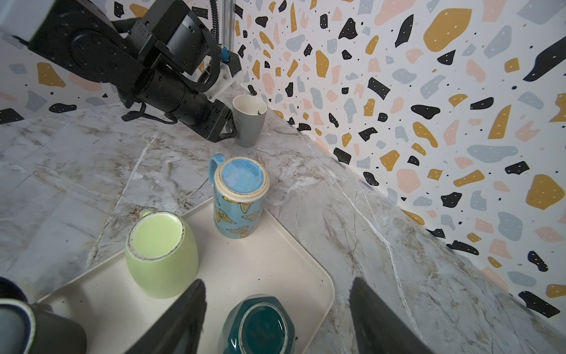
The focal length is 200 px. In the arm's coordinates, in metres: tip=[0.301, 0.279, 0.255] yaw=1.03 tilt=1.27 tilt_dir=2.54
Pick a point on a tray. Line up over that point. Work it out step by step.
Tray: pixel (245, 266)
Going straight down, the gripper lands at: (246, 339)
Gap right in the image ≈ -0.003 m
Gap up in the image ≈ 0.106 m
Image right, in the arm's axes = (cos(yaw), sin(yaw)) = (cos(1.03), sin(1.03)) = (0.515, 0.857)
Image up, in the arm's axes = (-sin(yaw), cos(yaw)) = (-0.857, 0.515)
Move = gap right × image right + gap up × image up = -0.003 × (0.515, 0.857) + 0.106 × (-0.857, 0.515) = (-0.092, 0.052) m
New position = tip + move = (0.301, 0.279) + (-0.092, 0.052) = (0.209, 0.331) m
Distance to move = √((-0.092)² + 0.052²) = 0.106 m
Lined up to begin with (within 0.02 m)? 0.106 ≥ 0.02, so no
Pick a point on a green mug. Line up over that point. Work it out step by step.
Green mug: pixel (159, 251)
Going straight down, the gripper lands at: (246, 339)
Gap right in the image ≈ -0.103 m
Gap up in the image ≈ 0.070 m
Image right, in the arm's axes = (cos(yaw), sin(yaw)) = (cos(1.03), sin(1.03)) = (0.515, 0.857)
Image up, in the arm's axes = (-sin(yaw), cos(yaw)) = (-0.857, 0.515)
Move = gap right × image right + gap up × image up = -0.103 × (0.515, 0.857) + 0.070 × (-0.857, 0.515) = (-0.113, -0.052) m
New position = tip + move = (0.301, 0.279) + (-0.113, -0.052) = (0.188, 0.227) m
Distance to move = √((-0.113)² + (-0.052)²) = 0.124 m
Lined up to begin with (within 0.02 m)? 0.124 ≥ 0.02, so no
